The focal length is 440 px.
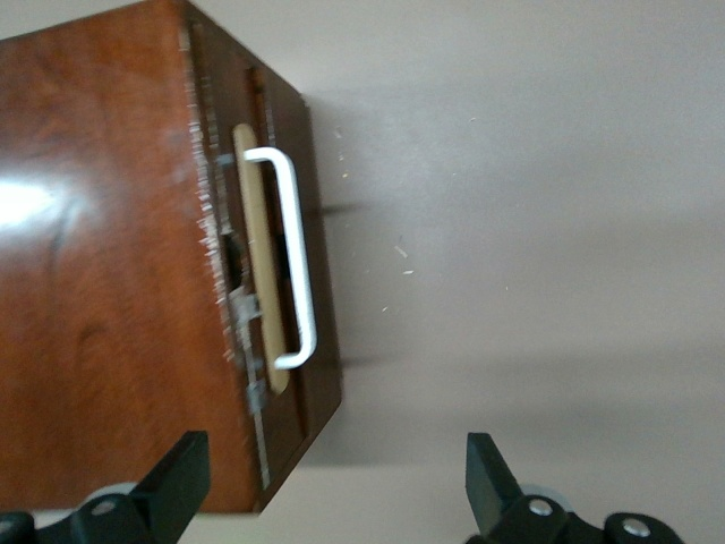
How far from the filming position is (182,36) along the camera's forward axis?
271mm

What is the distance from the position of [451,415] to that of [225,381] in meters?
0.27

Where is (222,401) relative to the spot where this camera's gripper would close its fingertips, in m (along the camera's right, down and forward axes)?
(-0.084, 0.020, 0.125)

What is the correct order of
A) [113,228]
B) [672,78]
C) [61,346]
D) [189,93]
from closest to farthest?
[189,93] < [113,228] < [61,346] < [672,78]

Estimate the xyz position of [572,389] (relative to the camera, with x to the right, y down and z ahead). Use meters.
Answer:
(0.210, 0.114, 0.443)

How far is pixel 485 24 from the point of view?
1.393 feet

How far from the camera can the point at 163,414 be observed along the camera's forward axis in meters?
0.30

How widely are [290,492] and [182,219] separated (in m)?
0.38

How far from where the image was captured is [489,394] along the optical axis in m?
0.46

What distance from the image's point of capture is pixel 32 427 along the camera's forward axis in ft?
1.07

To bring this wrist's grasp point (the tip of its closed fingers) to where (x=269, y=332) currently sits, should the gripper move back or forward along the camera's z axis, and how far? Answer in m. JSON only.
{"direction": "forward", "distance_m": 0.161}

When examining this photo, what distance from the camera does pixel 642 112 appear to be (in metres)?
0.40

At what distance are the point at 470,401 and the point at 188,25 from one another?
414mm

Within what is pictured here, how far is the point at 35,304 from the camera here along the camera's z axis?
314 mm

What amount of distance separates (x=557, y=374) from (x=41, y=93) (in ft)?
1.62

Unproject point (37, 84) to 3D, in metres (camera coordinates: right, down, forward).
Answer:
(-0.222, -0.130, 0.295)

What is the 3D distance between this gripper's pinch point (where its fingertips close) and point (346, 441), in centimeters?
35.8

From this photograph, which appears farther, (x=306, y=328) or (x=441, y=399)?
(x=441, y=399)

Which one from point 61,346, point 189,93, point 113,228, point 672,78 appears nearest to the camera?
point 189,93

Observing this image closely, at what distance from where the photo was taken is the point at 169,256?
0.939 ft

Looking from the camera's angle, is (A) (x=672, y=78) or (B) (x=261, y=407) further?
(A) (x=672, y=78)

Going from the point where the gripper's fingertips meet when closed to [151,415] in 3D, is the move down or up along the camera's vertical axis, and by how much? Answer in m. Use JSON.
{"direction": "down", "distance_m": 0.034}

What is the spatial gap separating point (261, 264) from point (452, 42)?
29.7 cm

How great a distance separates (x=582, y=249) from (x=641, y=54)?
18.4cm

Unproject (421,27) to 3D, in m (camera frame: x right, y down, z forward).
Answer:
(0.056, -0.250, 0.437)

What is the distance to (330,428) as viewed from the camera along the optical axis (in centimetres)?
50.1
